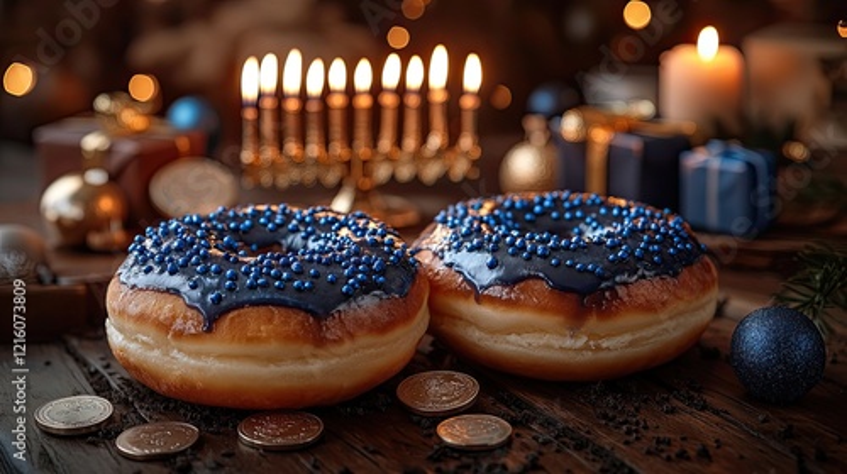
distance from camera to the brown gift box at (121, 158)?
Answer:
about 71.9 cm
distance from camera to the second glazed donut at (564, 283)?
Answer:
about 56.2 cm
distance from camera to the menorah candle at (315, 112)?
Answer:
about 74.8 cm
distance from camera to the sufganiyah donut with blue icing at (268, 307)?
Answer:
about 54.0 cm
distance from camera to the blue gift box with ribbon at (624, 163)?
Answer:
about 70.8 cm
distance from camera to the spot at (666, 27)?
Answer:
about 94.5 cm
